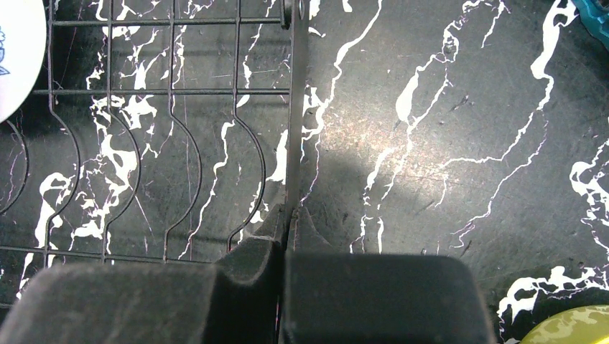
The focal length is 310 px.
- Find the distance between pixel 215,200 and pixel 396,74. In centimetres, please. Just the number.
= 12.8
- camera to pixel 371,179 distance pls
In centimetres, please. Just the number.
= 17.6
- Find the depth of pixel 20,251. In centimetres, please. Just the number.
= 20.4
